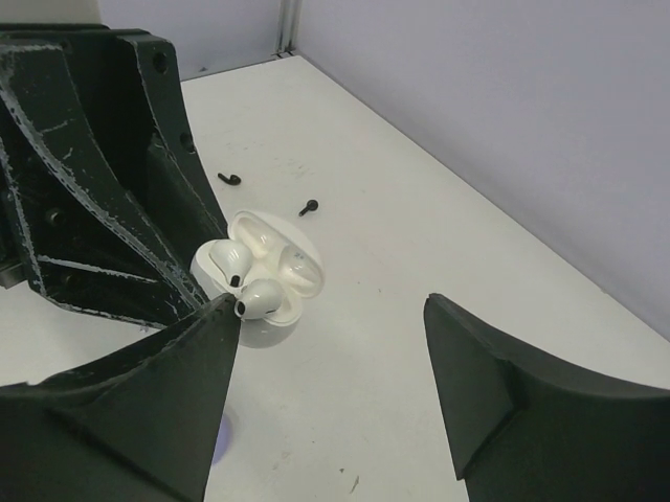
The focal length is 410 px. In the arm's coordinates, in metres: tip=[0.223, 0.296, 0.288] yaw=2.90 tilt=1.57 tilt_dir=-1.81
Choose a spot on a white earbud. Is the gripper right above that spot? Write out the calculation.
White earbud: pixel (262, 298)
Spot straight below the gripper: (266, 467)
Offset right in the picture ~ -0.025 m
Offset up in the picture ~ 0.003 m
Picture right, in the arm's axes = (cos(yaw), sin(yaw)) = (cos(2.90), sin(2.90)) = (-0.971, 0.239)
Picture up, in the arm's axes = (-sin(yaw), cos(yaw)) = (-0.239, -0.971)
Move = offset right * picture right + offset up * picture up = -0.025 * (-0.971, 0.239) + 0.003 * (-0.239, -0.971) = (0.024, -0.009) m
Goal = tip + move = (0.223, 0.296) + (0.024, -0.009) = (0.247, 0.287) m
Length of the move = sqrt(0.024**2 + (-0.009)**2) = 0.026 m
Lined up (within 0.02 m)? 0.026 >= 0.02, so no
